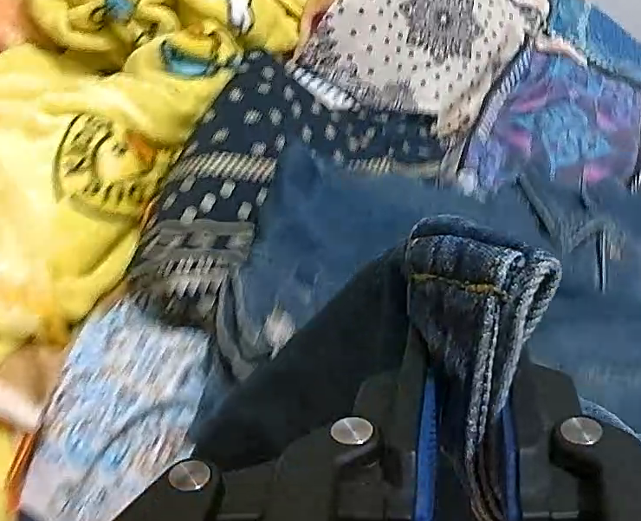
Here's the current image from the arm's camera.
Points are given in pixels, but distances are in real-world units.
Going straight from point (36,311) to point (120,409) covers 73 millimetres.
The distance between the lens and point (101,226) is 321 millimetres.
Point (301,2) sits 495 millimetres from the camera.
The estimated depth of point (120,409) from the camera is 290 millimetres.
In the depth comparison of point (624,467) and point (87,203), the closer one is point (624,467).
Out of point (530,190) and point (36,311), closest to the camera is point (36,311).
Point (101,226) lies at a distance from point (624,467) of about 320 millimetres.
